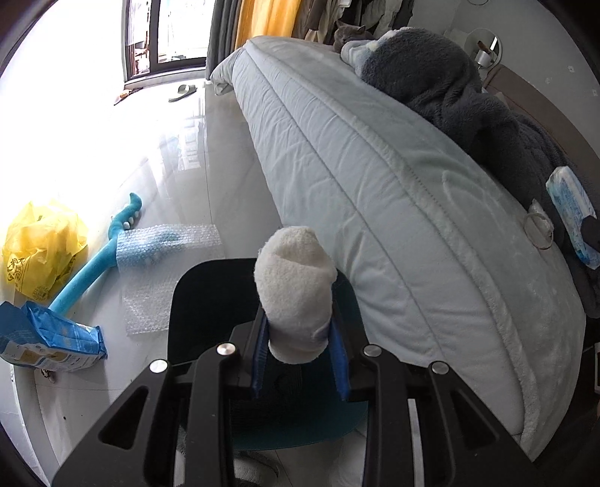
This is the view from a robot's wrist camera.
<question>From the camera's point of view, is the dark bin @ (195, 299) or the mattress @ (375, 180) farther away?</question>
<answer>dark bin</answer>
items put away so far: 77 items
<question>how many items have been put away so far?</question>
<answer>77 items</answer>
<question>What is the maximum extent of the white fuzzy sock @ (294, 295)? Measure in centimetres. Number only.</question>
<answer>7.2</answer>
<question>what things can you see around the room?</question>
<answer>there's a bed with a grey blanket, a dark bin, a fuzzy white item in the gripper, a yellow plastic bag, a blue packet, bubble wrap and some curtains.</answer>
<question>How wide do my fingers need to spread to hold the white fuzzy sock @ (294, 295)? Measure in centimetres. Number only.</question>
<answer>3.4</answer>
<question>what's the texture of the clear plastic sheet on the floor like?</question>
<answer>it's covered in little raised bubbles.</answer>
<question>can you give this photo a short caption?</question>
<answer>a gripper holds a soft white item over an open container next to a bed.</answer>
